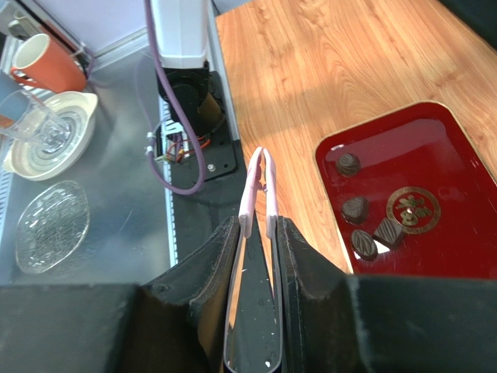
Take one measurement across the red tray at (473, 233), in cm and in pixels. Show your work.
Physical size ≈ 17.6 cm
Edges: (352, 267), (493, 179)
Apparent size = √((493 - 352)² + (267 - 179)²) = 166 px
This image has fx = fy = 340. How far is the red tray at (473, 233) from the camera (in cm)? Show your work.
Distance from the camera = focal length · physical size / apparent size = 340 · 17.6 / 166 = 36.0 cm
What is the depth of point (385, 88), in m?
0.45
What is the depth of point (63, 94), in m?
0.65
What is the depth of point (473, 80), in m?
0.41
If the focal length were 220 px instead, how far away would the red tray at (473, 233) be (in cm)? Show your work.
Distance from the camera = focal length · physical size / apparent size = 220 · 17.6 / 166 = 23.3 cm
